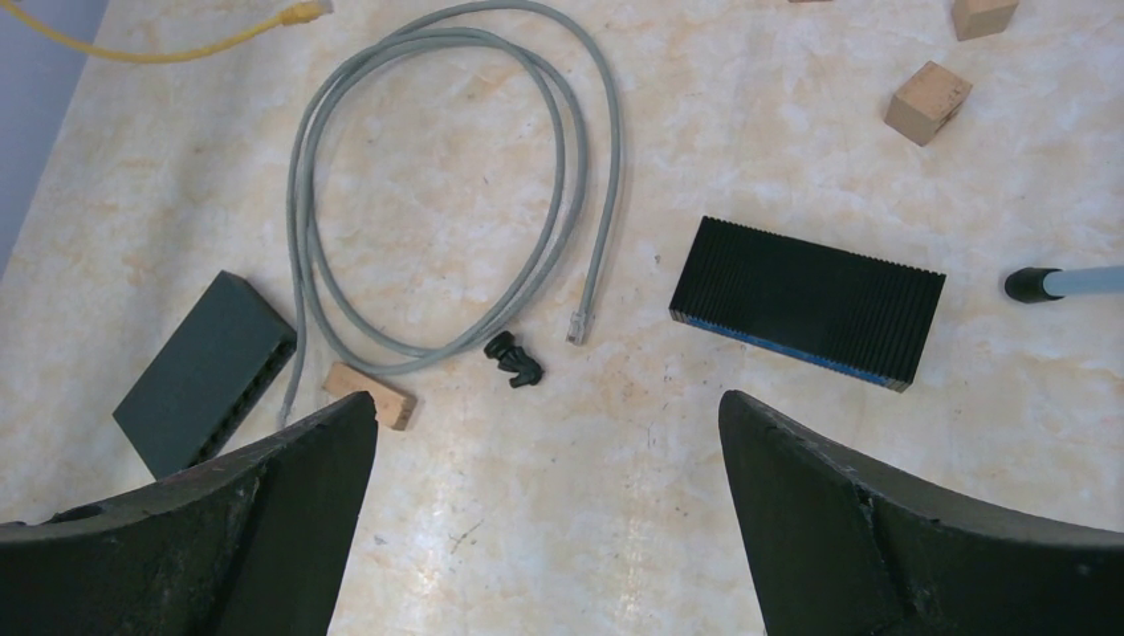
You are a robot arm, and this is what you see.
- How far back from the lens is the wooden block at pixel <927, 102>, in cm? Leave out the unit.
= 33.6
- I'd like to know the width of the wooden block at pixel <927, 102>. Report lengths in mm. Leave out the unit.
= 33
